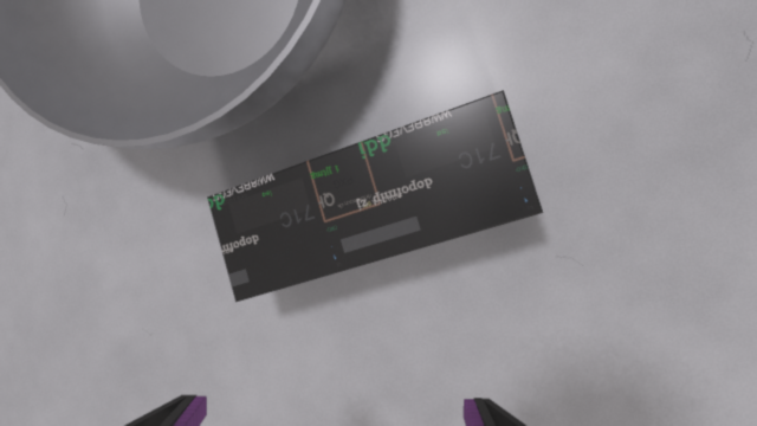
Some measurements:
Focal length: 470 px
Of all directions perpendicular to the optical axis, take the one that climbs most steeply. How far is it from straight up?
75°

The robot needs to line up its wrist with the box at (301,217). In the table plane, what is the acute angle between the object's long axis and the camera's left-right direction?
17°

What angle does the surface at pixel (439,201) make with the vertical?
90°

